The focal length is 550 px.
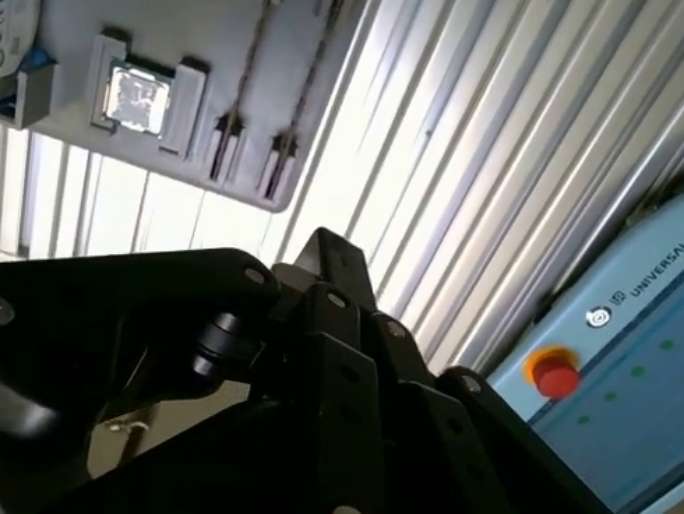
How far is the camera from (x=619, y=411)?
1.430ft

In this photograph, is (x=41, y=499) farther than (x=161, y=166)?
No

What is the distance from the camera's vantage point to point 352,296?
5.13 inches

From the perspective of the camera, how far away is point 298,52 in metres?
0.325

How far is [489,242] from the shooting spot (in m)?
0.397

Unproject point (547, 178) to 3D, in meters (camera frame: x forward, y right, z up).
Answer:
(0.376, 0.135, 0.052)

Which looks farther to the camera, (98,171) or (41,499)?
(98,171)

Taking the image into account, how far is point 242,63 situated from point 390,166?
11.3cm

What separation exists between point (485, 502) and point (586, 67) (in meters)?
0.331

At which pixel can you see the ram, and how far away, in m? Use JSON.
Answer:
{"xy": [257, 41], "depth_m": 0.321}

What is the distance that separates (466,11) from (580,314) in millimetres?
209

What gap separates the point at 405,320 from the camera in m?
0.426

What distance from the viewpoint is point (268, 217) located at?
0.380 m

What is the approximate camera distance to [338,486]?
0.216 ft

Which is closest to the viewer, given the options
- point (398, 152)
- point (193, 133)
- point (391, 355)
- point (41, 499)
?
point (41, 499)

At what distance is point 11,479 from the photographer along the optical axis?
2.47 inches

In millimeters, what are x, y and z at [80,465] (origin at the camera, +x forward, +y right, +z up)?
(70, -35, -28)

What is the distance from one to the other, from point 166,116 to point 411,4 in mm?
156
